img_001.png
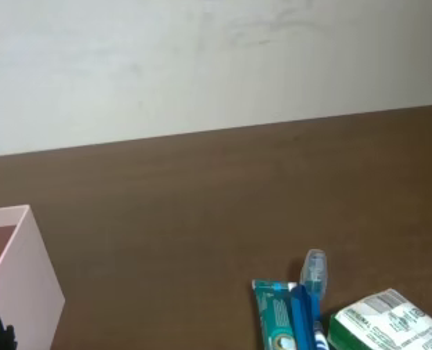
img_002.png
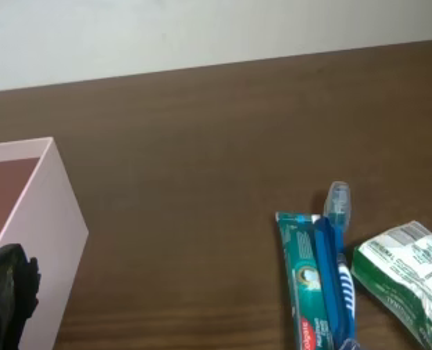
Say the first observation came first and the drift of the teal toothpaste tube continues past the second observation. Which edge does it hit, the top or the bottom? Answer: the top
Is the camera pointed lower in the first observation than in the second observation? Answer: no
